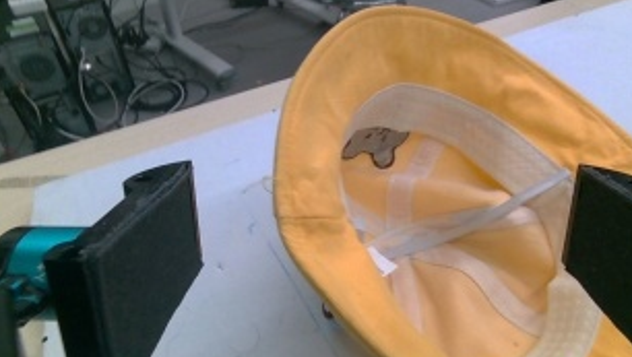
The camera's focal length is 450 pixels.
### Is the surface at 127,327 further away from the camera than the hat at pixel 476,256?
no

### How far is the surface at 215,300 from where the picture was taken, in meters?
0.263 m

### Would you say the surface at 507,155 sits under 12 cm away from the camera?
no

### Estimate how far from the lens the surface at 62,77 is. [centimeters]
128.5 cm

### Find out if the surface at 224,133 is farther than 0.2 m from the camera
yes

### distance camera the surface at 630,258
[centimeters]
7.7 cm

